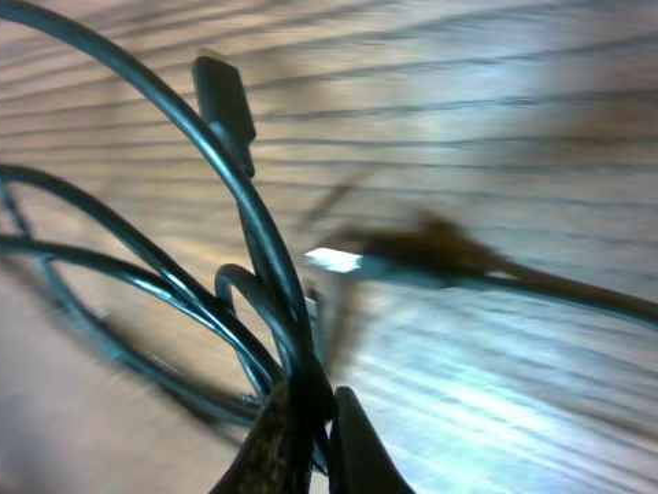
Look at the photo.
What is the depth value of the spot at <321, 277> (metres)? approximately 0.155 m
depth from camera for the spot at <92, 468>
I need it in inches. approximately 12.9 in
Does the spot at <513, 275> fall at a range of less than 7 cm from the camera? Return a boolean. false
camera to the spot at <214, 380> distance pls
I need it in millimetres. approximately 209 mm
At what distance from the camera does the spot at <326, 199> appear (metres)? approximately 0.141 m
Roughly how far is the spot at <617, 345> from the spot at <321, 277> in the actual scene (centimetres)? approximately 8.9 cm
